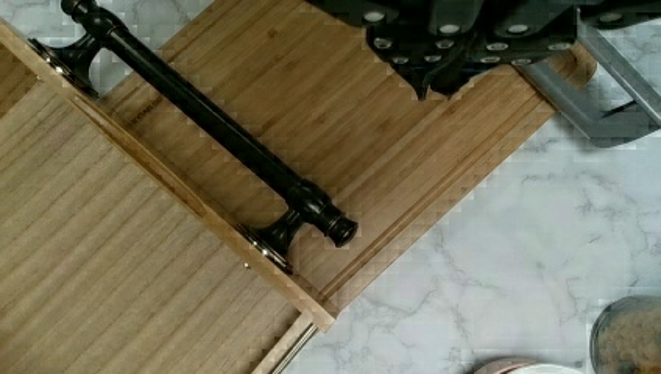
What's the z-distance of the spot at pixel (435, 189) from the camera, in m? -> roughly 0.42 metres
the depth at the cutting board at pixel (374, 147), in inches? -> roughly 17 inches
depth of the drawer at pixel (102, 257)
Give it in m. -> roughly 0.41 metres
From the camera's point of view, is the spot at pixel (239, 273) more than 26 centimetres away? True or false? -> true
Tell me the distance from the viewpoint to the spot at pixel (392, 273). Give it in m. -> roughly 0.43 metres
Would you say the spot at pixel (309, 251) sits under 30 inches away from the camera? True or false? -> true
